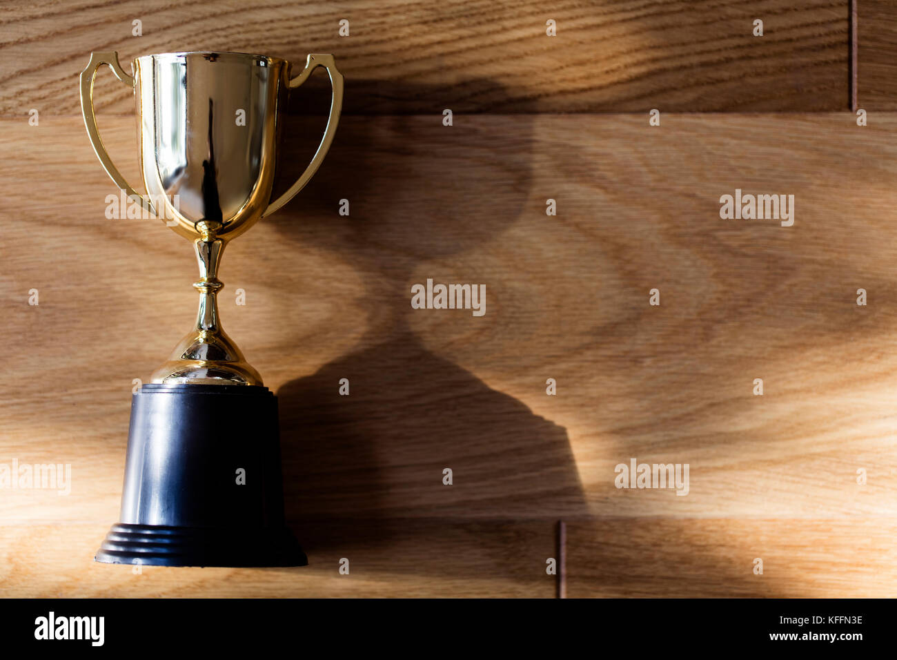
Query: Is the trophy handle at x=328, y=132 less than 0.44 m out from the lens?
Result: nope
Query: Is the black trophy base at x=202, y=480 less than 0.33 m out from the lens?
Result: nope
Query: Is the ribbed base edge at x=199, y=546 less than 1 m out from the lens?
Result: yep
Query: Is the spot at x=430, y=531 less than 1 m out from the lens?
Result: yep
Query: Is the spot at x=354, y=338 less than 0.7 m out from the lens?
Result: yep
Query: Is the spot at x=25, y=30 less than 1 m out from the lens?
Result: yep
